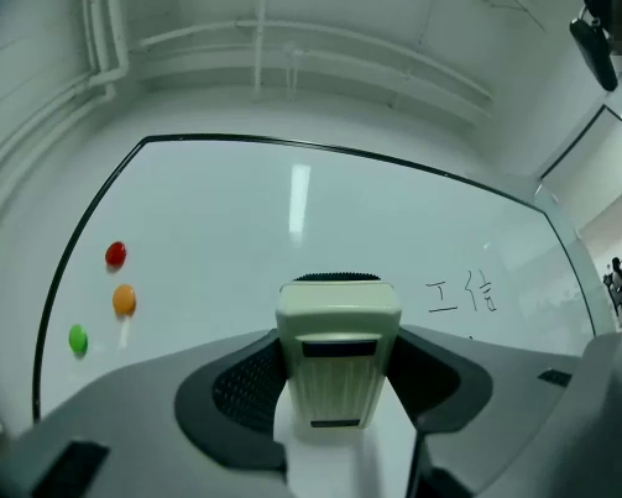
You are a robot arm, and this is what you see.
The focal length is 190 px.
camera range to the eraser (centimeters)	7.0
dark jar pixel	Can't see any dark jar
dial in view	False
